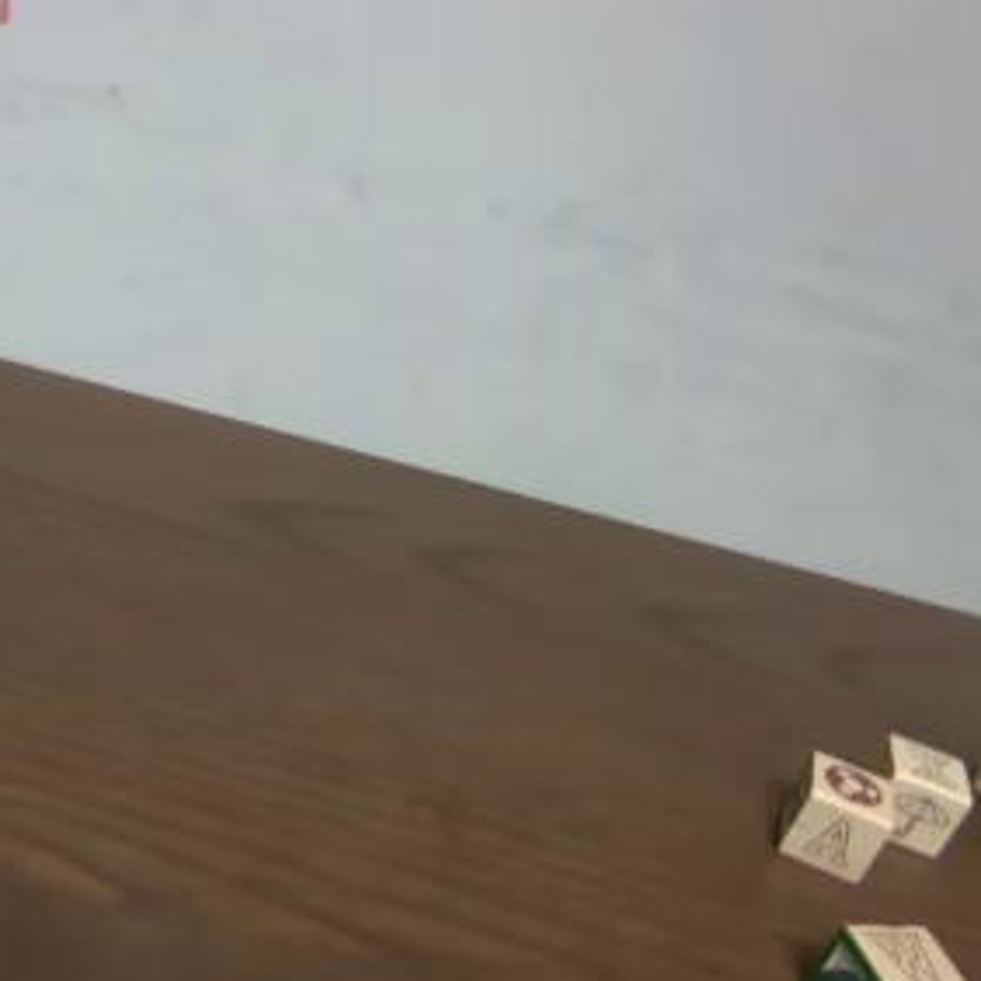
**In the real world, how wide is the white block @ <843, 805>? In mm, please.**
32 millimetres

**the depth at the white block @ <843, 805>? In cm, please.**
39.3 centimetres

